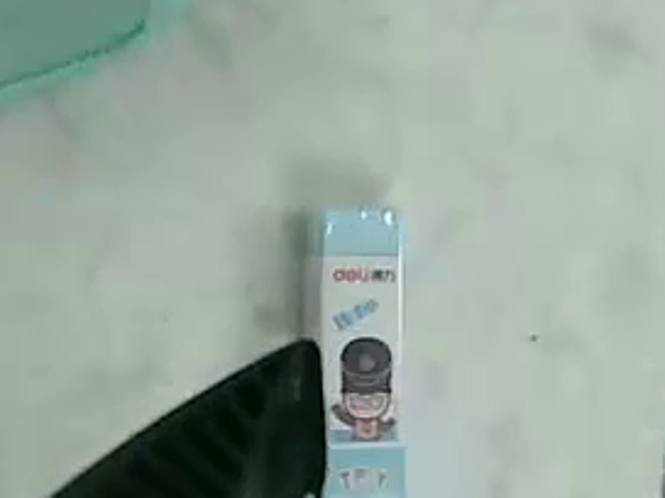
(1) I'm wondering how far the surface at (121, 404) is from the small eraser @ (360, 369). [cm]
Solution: That's roughly 4.5 cm.
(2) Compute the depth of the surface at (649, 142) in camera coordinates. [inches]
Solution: Roughly 9.1 in.
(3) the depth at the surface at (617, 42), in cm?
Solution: Looks like 23.1 cm.
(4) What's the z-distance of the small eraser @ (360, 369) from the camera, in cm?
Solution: Looks like 20.9 cm.
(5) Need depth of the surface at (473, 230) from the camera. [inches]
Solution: It's about 8.8 in away.
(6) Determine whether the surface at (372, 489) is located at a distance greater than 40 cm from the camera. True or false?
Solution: false
